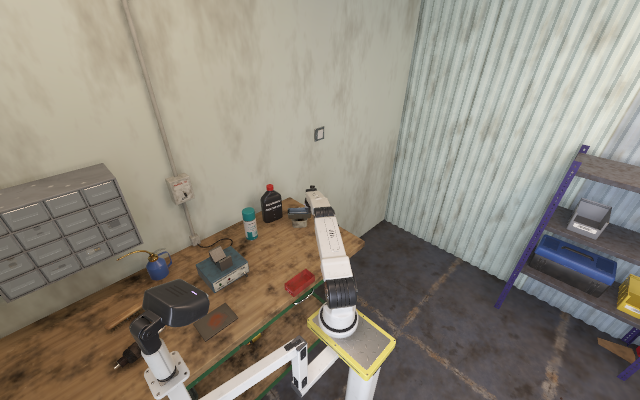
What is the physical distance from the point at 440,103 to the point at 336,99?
951 mm

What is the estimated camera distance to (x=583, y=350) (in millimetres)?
1947

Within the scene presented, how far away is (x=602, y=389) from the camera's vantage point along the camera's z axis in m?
1.74

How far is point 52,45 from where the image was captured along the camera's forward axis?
2.821 feet

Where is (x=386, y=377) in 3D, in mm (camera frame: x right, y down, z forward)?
(415, 1108, 1785)

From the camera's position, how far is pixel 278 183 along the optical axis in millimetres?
1773

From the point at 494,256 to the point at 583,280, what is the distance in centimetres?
66.5

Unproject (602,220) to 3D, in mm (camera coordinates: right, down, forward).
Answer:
(1741, 126, 1762)

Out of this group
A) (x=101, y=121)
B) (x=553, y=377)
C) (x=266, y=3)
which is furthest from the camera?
(x=553, y=377)

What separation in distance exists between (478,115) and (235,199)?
1.83m

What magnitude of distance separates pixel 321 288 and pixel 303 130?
131.0 cm

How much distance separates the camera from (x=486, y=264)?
2.51 m

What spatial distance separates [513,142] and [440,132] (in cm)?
52.6

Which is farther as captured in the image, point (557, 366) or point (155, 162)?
point (557, 366)

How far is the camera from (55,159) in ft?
3.18

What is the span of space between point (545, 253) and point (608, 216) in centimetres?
38.8

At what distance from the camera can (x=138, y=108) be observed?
42.62 inches

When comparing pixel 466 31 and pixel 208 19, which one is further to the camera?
pixel 466 31

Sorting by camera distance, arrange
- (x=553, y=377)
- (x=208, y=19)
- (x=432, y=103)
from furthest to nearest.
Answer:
1. (x=432, y=103)
2. (x=553, y=377)
3. (x=208, y=19)

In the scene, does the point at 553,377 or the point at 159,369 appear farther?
the point at 553,377

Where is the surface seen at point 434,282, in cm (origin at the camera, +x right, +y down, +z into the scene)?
(97.1, 70.0, 242.5)

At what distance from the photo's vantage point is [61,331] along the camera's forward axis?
1.08 metres

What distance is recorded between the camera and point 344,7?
1600mm
